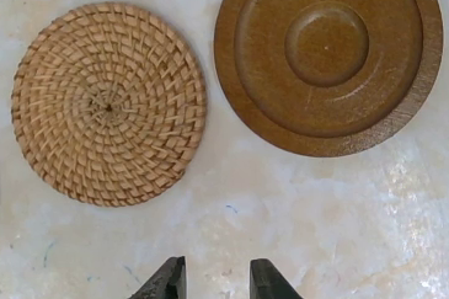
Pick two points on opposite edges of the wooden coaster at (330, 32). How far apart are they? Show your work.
Real size ≈ 10.8 cm
Opposite edges: (214, 41), (442, 41)
Size in pixels = 442 − 214 = 228 px
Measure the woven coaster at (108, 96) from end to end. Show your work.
Real size ≈ 10.5 cm
Opposite edges: (108, 4), (108, 204)
Size in pixels = 204 − 4 = 200 px
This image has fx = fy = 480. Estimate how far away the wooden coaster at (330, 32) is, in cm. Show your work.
Depth = focal length × real size / size in pixels = 480 × 10.8 / 228 = 22.7 cm
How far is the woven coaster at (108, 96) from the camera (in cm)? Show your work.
Depth = focal length × real size / size in pixels = 480 × 10.5 / 200 = 25.2 cm
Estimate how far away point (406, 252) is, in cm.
24.8
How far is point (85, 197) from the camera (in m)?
0.260
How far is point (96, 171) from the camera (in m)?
0.258
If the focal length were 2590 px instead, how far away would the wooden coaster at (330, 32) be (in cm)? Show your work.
Depth = focal length × real size / size in pixels = 2590 × 10.8 / 228 = 122.7 cm
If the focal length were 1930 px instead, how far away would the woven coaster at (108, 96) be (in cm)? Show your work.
Depth = focal length × real size / size in pixels = 1930 × 10.5 / 200 = 101.3 cm
